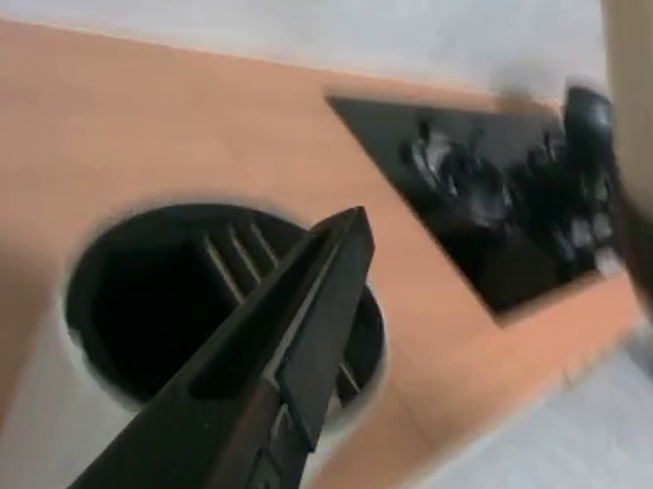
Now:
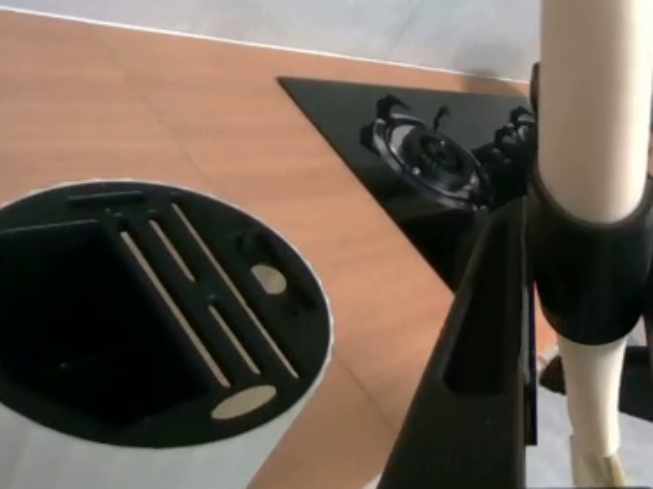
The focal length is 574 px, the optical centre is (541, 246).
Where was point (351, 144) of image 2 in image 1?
[391, 160]
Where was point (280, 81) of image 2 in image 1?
[328, 100]
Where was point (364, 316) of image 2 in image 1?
[405, 330]
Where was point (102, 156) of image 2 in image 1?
[165, 168]
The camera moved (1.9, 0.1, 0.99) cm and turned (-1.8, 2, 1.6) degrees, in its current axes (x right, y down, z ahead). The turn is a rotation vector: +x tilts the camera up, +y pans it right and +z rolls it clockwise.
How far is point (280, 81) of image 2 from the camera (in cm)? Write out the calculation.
Match in image 1: (328, 100)
Lens distortion: small
Without the rotation = (328, 100) rotated by (1.8, -2, -1.6) degrees = (299, 85)
Parallax in x = 299 − 280 = 19 px
Pixels from centre = 299 − 541 = -242 px
Depth = (focal length × move right − pixels from centre × move ahead) / parallax = (574 × 1.9 − (-242) × 0.99) / 19 = (1090.6 − (-239.58)) / 19 = 1330.18 / 19 = 70.0 cm
